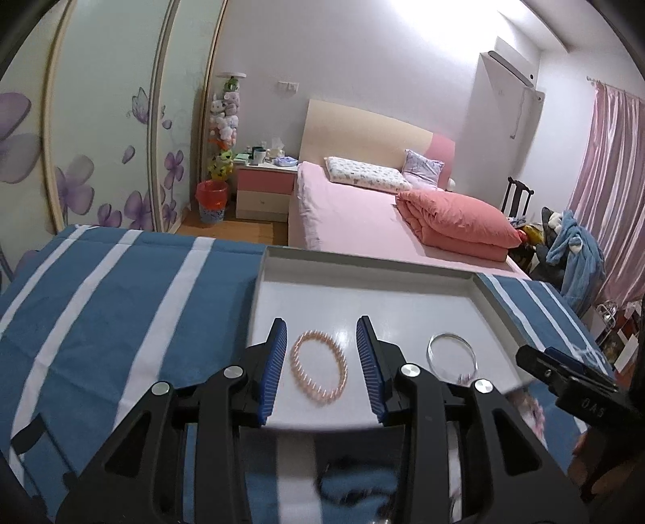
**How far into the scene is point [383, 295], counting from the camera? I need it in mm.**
309 mm

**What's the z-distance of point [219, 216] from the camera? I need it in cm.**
178.5 cm

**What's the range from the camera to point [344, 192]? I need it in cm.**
154.9 cm

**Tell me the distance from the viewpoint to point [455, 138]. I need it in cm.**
202.3 cm

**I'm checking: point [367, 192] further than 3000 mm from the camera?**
No

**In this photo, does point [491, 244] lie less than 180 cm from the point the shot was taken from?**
Yes

